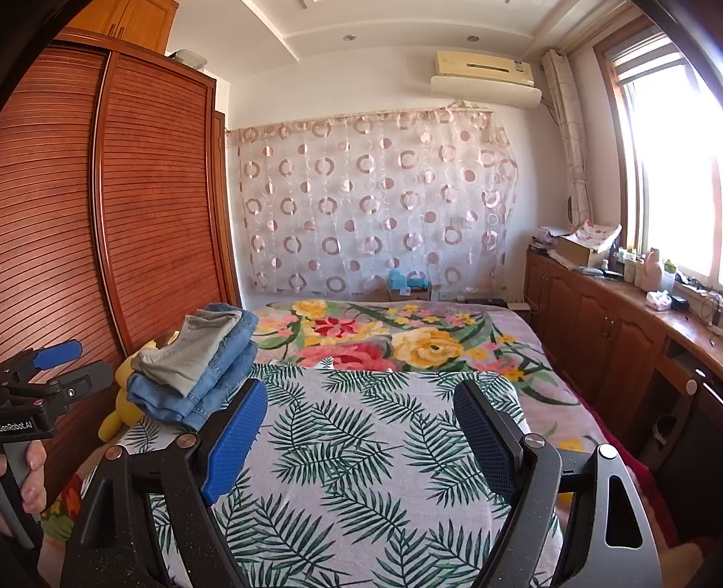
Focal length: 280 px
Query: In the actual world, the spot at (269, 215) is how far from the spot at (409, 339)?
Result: About 1642mm.
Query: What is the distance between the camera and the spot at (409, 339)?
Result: About 1229mm.
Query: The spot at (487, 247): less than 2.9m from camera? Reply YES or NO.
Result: YES.
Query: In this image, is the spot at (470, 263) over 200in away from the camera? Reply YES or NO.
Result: NO.
